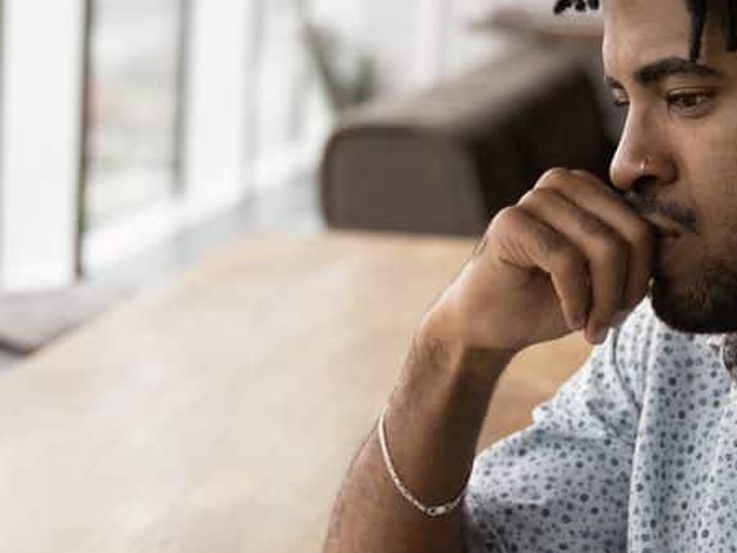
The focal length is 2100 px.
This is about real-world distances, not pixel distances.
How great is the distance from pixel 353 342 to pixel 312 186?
12.0 ft

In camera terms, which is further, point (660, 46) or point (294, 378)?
point (294, 378)

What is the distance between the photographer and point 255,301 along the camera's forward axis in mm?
2859

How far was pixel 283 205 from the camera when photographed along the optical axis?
5717 mm

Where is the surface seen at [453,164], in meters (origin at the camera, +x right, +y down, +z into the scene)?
(0.16, -0.21, 3.93)

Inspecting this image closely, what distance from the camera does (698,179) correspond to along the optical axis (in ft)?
4.29

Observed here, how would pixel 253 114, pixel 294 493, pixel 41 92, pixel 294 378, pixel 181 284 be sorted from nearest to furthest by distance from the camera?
pixel 294 493
pixel 294 378
pixel 181 284
pixel 41 92
pixel 253 114

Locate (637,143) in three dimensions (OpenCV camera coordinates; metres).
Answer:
(0.17, -0.08, 1.32)

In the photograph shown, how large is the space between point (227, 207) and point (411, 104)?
133 cm

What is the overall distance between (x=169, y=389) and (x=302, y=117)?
17.4 feet

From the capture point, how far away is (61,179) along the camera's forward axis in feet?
14.2

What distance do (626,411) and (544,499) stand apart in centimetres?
9

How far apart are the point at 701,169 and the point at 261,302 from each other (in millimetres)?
1585

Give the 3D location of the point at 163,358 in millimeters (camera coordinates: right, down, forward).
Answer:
(-243, 97, 2488)

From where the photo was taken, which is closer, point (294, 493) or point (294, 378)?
point (294, 493)

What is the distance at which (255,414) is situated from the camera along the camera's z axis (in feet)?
7.34

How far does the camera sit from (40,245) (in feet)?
14.1

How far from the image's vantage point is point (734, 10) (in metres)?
1.27

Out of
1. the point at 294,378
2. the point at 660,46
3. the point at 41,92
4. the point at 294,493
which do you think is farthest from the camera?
the point at 41,92

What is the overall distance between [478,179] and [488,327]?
249 cm

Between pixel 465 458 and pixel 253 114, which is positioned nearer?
pixel 465 458

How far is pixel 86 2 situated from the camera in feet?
14.4

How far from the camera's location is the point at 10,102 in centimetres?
428
